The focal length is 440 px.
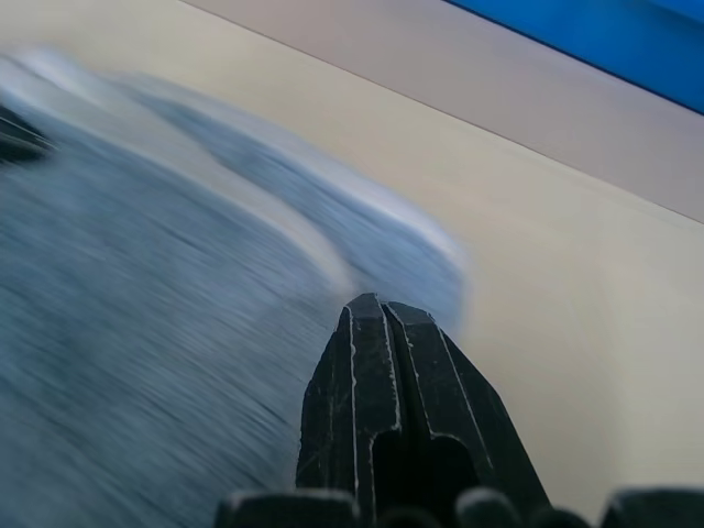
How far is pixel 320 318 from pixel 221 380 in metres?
0.025

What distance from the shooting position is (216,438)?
8.1 centimetres

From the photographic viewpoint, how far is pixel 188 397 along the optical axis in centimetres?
8.4

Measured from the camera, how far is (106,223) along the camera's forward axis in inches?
4.02

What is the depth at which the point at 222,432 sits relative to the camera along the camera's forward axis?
8.2 cm

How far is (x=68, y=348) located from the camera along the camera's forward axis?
8.5 centimetres

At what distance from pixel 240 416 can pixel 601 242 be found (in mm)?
158

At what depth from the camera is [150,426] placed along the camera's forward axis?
0.265 ft

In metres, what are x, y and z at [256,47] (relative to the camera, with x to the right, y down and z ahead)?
(-0.043, -0.104, 0.209)

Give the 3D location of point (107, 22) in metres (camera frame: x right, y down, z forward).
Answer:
(-0.106, -0.107, 0.191)

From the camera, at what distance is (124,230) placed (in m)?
0.102

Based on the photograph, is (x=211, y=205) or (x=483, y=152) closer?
(x=211, y=205)

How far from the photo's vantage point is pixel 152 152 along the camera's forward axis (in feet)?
0.393

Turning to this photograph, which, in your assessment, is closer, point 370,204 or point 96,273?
point 96,273

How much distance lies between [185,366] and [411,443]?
0.050 m

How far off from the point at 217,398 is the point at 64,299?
0.128 feet

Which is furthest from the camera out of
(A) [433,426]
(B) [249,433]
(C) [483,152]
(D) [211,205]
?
(C) [483,152]

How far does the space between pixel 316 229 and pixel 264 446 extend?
0.056m

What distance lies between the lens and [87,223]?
3.98 inches

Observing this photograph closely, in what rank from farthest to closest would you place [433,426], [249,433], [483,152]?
[483,152], [249,433], [433,426]

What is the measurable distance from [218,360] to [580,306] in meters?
0.121

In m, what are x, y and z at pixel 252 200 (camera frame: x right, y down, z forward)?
(-0.025, -0.017, 0.116)

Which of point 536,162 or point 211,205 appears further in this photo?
point 536,162
